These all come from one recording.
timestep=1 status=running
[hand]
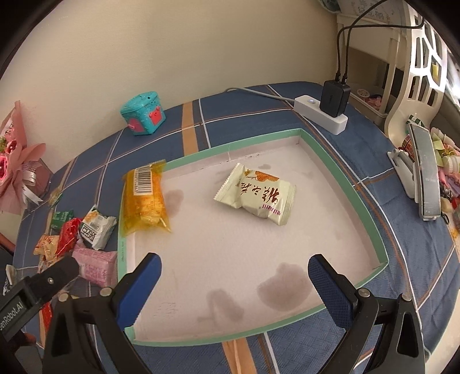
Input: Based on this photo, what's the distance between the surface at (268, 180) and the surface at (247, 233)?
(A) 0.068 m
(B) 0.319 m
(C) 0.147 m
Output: (A)
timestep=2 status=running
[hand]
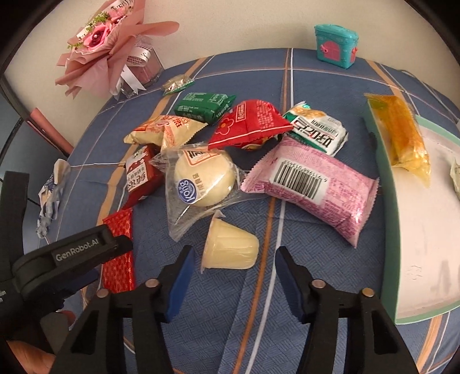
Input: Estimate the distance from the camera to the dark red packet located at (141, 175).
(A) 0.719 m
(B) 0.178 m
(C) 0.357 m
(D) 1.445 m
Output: (B)
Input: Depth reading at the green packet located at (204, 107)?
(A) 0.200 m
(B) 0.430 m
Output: (A)
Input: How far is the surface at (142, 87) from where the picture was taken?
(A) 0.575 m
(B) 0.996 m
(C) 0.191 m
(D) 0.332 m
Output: (D)
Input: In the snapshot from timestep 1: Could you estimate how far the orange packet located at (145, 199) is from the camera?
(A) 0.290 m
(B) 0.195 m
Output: (B)
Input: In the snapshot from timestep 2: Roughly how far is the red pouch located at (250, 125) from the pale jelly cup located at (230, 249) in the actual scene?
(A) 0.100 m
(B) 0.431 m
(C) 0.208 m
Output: (A)
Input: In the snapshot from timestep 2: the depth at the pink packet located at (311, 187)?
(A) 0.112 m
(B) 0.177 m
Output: (A)
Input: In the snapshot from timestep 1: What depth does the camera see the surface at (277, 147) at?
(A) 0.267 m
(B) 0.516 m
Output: (A)
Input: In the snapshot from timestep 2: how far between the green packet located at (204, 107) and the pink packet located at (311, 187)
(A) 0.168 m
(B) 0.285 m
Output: (A)
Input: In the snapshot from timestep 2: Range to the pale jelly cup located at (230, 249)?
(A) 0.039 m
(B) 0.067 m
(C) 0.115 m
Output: (C)
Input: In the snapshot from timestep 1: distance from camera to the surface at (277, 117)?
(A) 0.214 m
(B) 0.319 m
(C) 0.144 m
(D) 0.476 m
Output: (B)
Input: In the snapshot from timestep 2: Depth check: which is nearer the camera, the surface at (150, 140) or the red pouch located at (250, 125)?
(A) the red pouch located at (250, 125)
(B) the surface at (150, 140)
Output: (A)
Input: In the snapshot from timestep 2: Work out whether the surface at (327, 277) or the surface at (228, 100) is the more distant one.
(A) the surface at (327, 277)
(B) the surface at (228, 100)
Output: (B)
